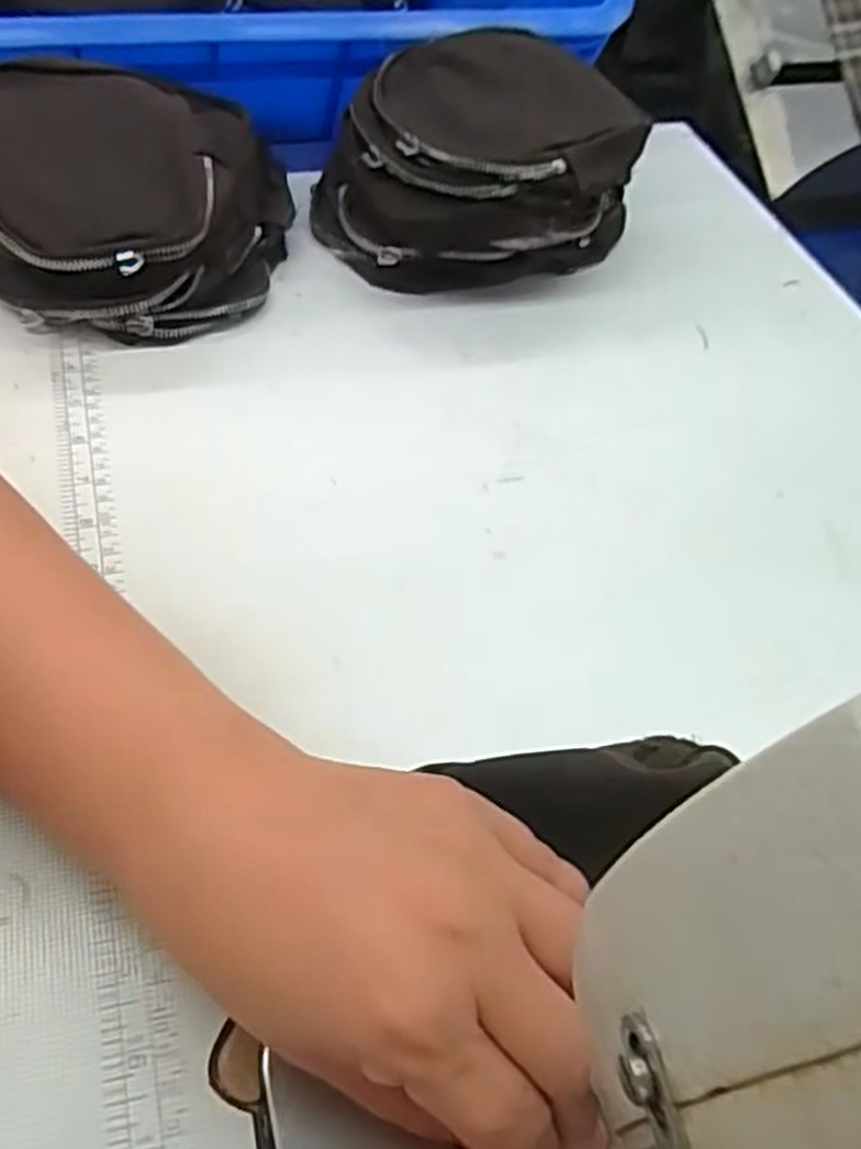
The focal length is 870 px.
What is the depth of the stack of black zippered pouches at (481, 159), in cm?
48.7
